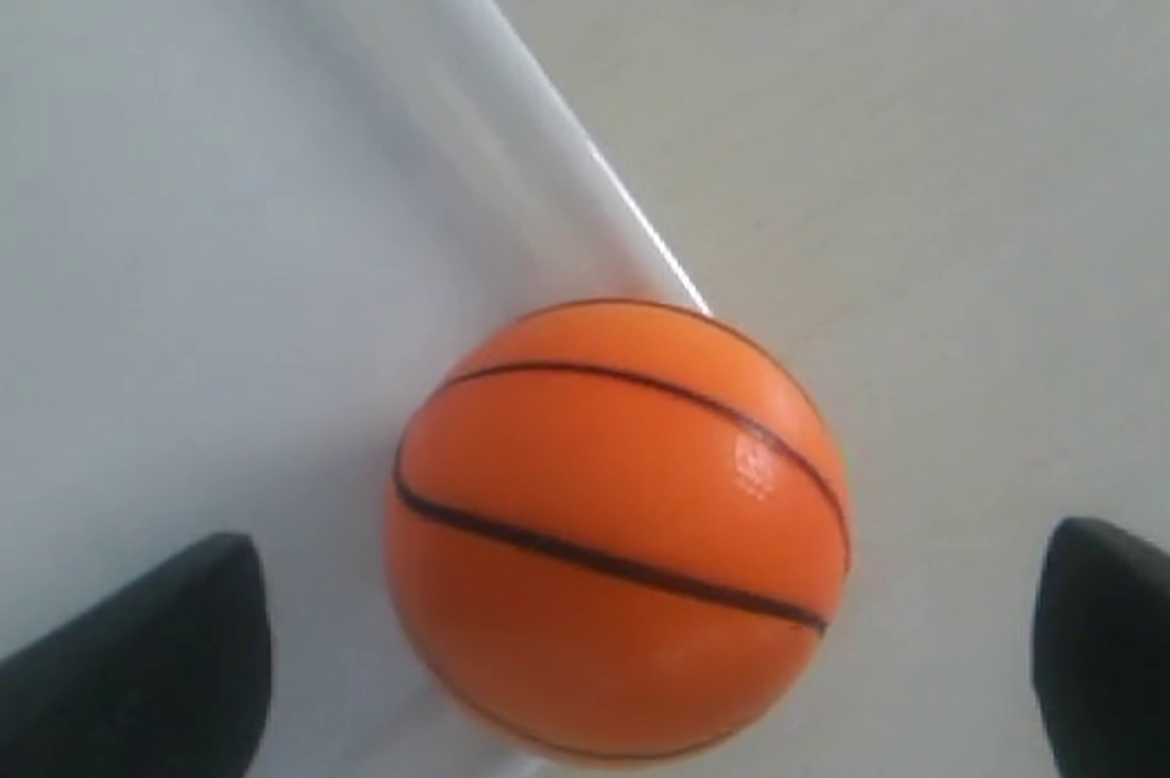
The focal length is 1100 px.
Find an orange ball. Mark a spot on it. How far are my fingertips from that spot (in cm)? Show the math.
Where the fingertips would meet: pixel (671, 655), depth ≈ 12.0 cm
Orange ball: pixel (618, 506), depth ≈ 11.8 cm
Ahead = object depth - fingertip depth = 11.8 - 12.0 = -0.2 cm
Right of the fingertips ≈ -0.6 cm
Down from the fingertips ≈ -1.6 cm
Straight-line distance = √(ahead² + right² + down²) = √((-0.2)² + (-0.6)² + (-1.6)²) = 1.7 cm
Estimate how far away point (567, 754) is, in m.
0.129
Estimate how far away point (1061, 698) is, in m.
0.117
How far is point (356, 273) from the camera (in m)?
0.165
